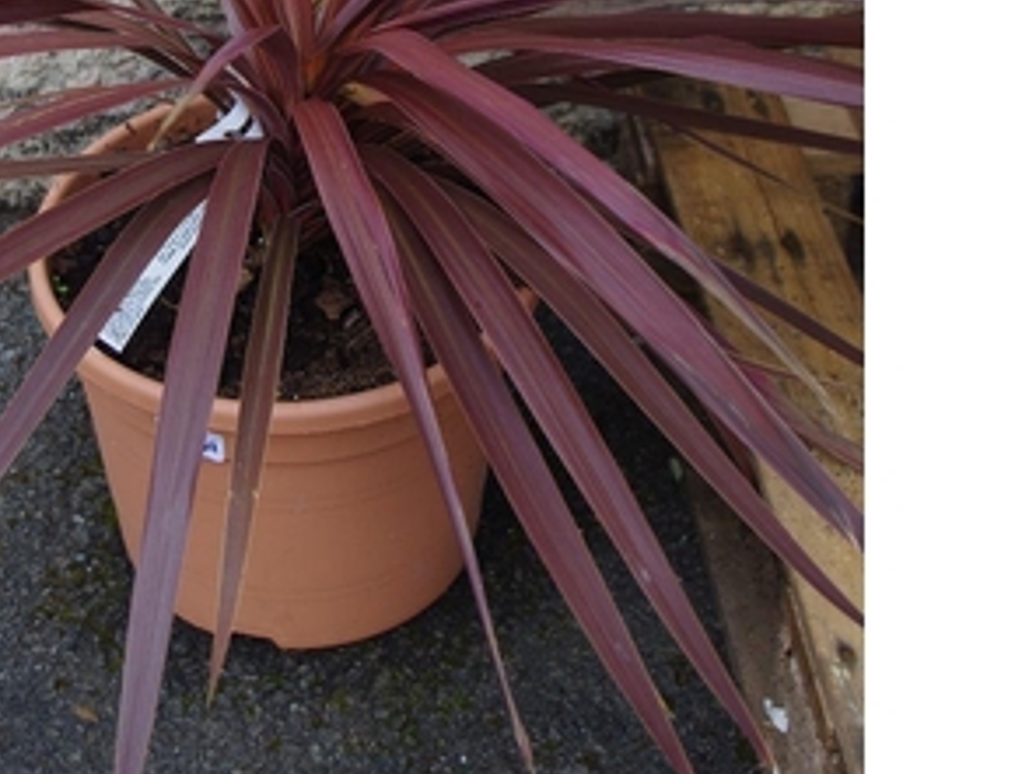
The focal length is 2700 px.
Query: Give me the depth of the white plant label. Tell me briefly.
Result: 5.0 feet, roughly.
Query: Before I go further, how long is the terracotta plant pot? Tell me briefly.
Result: Estimated 1.0 feet.
